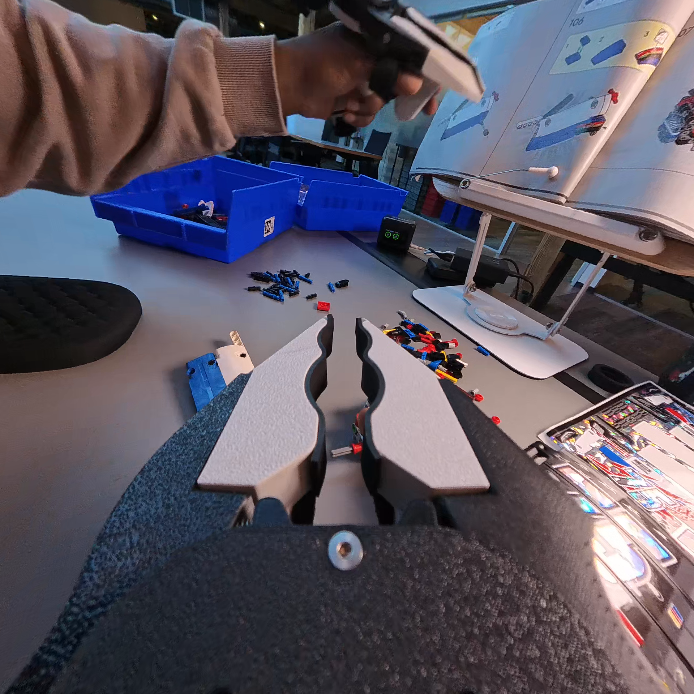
Estimate, in the real 3D scene, the distance from the spot at pixel (403, 77) to the spot at pixel (220, 275). Report lengths in cm. Digits only.
30.3
Estimate, in the real 3D scene, the distance from the spot at pixel (495, 52) to the spot at pixel (358, 297). Report lengths in cm. Digits only.
34.4
Estimate, in the real 3D scene, the distance from the spot at pixel (415, 216) to the spot at pixel (652, 527). Report lengths in cm. Digits only.
539.2
